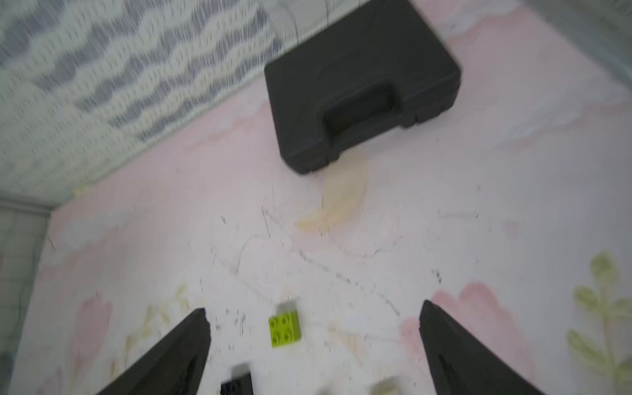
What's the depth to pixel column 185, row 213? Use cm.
Looks like 42 cm.
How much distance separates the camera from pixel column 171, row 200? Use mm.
The camera is 451 mm from pixel column 171, row 200.
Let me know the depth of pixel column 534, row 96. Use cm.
Approximately 26 cm.
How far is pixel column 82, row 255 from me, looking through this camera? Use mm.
It's about 505 mm away.
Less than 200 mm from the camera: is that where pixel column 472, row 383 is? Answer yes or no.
yes
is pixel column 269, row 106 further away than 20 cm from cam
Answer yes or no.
yes
